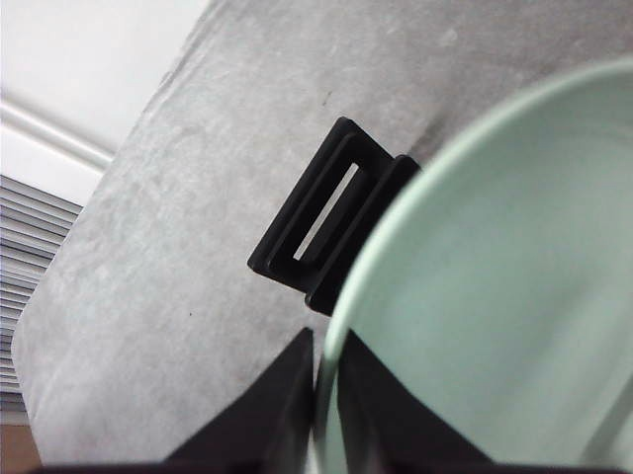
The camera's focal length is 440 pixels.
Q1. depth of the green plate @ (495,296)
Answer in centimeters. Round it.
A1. Close to 15 cm.

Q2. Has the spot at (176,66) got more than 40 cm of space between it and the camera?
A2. yes

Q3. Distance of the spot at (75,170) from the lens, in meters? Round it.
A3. I'd estimate 1.28 m.

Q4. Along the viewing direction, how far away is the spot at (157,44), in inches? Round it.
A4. About 50 in.

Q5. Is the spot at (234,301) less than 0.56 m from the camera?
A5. yes

